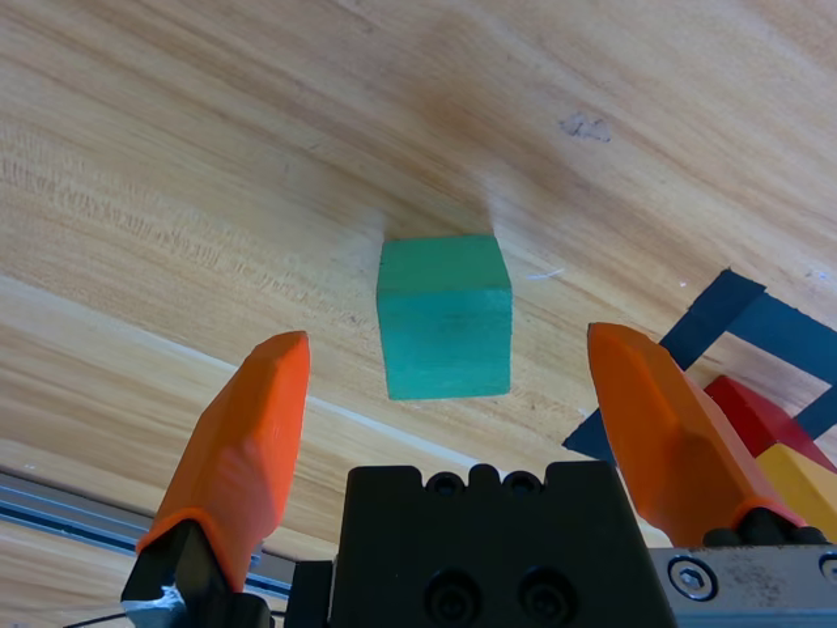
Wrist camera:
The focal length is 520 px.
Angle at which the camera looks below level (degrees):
59
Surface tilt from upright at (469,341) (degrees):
88
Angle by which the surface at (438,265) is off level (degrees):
89
